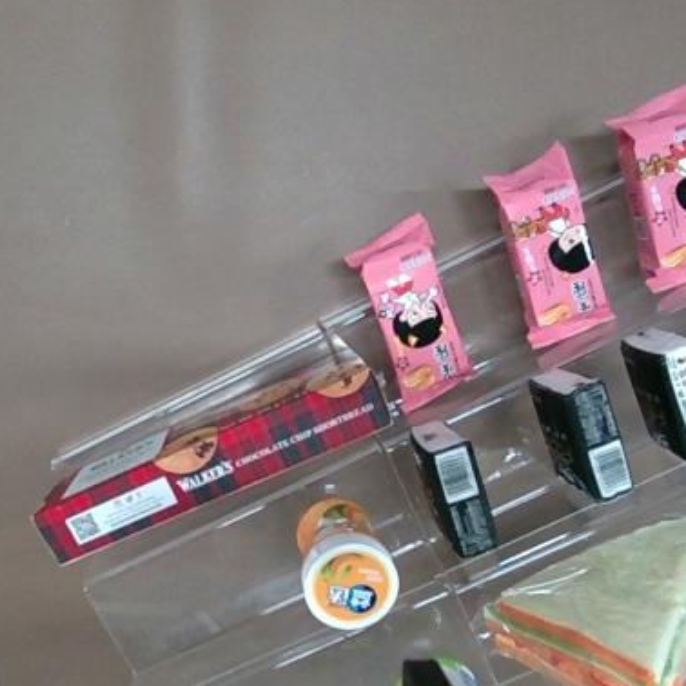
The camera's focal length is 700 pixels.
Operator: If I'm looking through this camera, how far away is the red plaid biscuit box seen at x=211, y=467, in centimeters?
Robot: 44.8 centimeters
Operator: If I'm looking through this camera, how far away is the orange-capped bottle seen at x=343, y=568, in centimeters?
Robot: 39.8 centimeters
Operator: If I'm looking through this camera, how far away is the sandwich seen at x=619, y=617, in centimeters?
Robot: 35.4 centimeters
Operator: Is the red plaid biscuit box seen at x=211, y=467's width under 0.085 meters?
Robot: yes
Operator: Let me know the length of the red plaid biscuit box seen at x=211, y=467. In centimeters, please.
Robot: 24.0 centimeters
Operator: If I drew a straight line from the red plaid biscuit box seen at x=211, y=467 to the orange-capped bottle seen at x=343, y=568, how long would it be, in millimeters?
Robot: 107 millimeters
